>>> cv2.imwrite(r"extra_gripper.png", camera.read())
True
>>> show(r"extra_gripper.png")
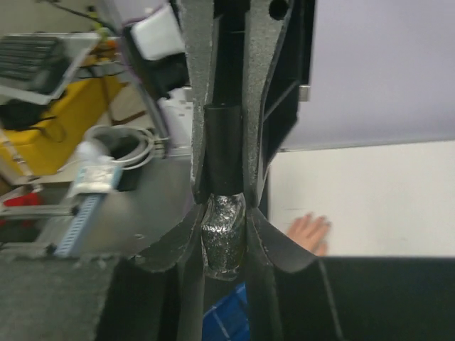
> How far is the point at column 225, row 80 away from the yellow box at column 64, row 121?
2.637 m.
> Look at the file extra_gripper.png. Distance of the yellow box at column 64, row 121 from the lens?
2.327 m.
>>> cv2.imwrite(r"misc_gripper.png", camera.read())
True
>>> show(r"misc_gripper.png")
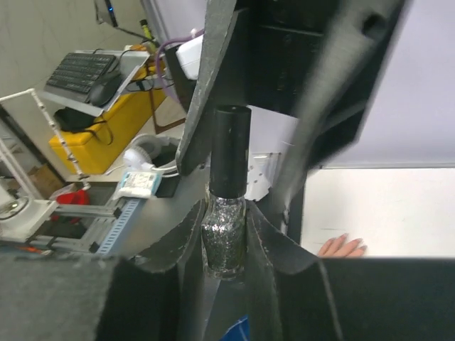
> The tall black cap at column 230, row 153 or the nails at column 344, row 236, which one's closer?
The tall black cap.
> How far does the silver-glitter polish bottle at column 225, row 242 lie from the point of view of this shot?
0.107 m.
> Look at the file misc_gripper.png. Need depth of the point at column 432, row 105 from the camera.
0.673 m.
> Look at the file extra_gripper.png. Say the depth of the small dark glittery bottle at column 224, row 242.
0.111 m.
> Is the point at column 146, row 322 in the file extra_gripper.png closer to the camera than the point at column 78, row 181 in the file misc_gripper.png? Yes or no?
Yes.
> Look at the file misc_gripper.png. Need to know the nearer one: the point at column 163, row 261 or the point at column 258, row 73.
The point at column 163, row 261.
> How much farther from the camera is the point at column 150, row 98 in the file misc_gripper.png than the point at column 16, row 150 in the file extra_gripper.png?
0.815 m.
